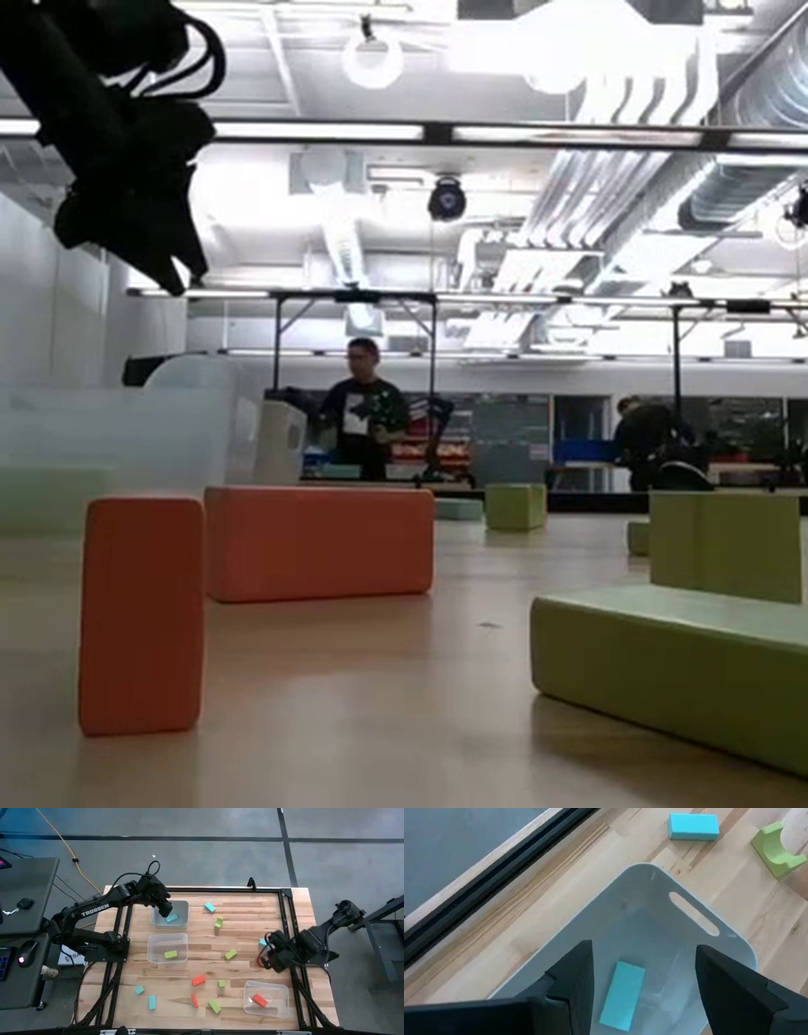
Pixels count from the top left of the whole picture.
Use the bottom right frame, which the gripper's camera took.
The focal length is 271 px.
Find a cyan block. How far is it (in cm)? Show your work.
Position in the image: (620, 996)
Edges: (613, 1028), (632, 964)
Span in the image = √((632 - 613)² + (1028 - 964)²) = 67 px
Actual span ≈ 6.2 cm
Depth = focal length × actual span / span in the image = 271 × 6.2 / 67 = 25.1 cm
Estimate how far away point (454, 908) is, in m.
0.28
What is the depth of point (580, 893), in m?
0.31
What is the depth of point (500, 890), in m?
0.30
